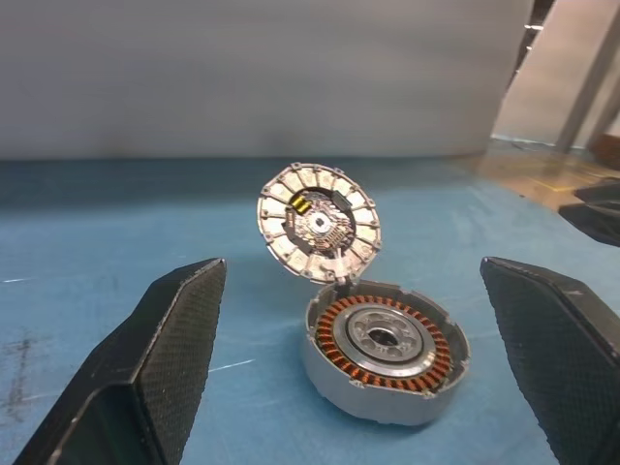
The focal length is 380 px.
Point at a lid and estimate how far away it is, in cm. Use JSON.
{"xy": [320, 228], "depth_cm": 27.3}
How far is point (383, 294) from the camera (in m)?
0.26
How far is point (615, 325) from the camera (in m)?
0.07
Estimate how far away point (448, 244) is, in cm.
40.6
